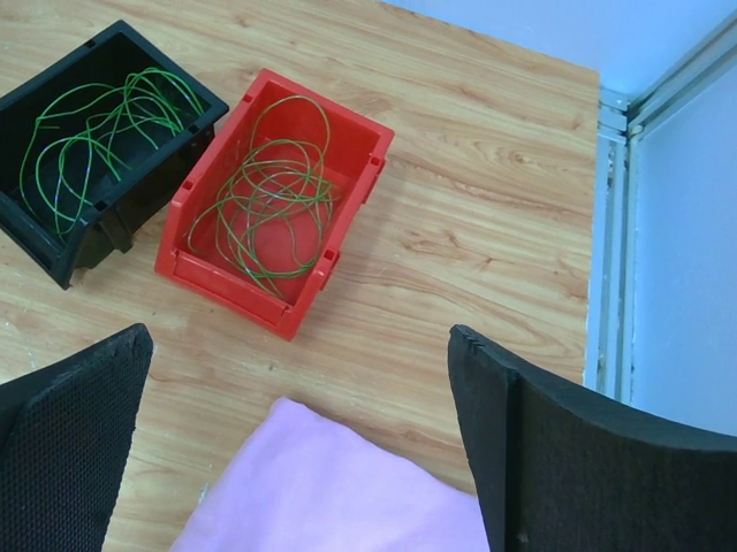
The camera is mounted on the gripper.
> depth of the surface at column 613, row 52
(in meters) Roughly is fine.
0.57 m.
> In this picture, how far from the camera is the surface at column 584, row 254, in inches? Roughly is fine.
20 in.
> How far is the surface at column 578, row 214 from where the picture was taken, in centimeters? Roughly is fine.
52 cm.
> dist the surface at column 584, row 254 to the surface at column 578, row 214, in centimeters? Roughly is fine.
4 cm.
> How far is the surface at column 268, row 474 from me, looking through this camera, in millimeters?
334 mm.
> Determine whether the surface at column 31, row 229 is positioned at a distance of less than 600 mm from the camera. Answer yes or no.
Yes.
